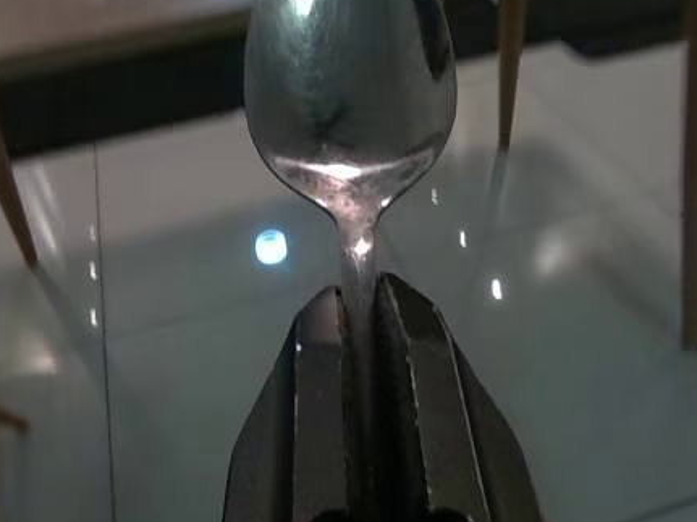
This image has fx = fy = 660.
Seen from the camera, the spot at pixel [380, 398] lies at a depth of 3.3 inches.
The camera depth at the spot at pixel [511, 60] is 50.8 inches.
The camera depth at the spot at pixel [481, 435] is 2.9 inches.
Between the spot at pixel [71, 39] and the spot at pixel [442, 420], the object deeper in the scene is the spot at pixel [71, 39].
A string stretched from the spot at pixel [71, 39] to the spot at pixel [12, 188] would measure 34.1 inches.
